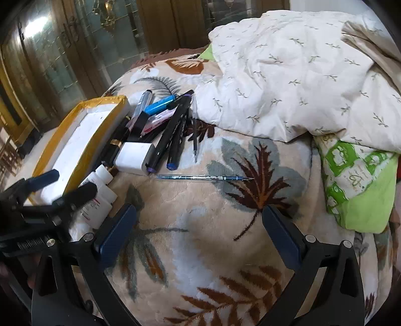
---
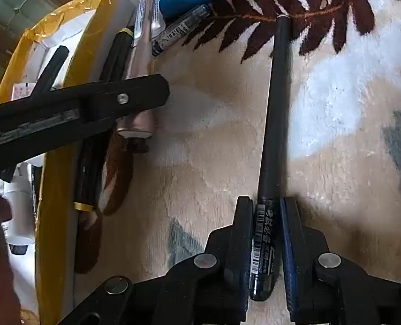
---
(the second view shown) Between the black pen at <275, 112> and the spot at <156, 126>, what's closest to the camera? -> The black pen at <275, 112> is nearer.
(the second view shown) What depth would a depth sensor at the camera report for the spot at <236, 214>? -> I'd estimate 10.8 cm.
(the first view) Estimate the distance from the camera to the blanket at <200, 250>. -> About 14.9 cm from the camera.
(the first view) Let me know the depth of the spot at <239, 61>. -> Somewhere near 26.2 cm.
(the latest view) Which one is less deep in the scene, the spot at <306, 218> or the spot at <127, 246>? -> The spot at <306, 218>, by the look of it.
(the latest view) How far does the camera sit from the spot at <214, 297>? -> Approximately 7.5 cm.
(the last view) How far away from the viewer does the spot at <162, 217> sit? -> Estimated at 16.0 cm.
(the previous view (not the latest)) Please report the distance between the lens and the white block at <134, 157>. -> About 20.6 cm.
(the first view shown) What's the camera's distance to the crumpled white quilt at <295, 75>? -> The depth is 17.3 cm.
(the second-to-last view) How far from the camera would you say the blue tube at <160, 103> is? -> I'd estimate 28.3 cm.
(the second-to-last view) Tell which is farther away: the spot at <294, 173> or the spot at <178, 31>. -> The spot at <178, 31> lies farther out.
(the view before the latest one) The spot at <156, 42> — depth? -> Maybe 79.4 cm.
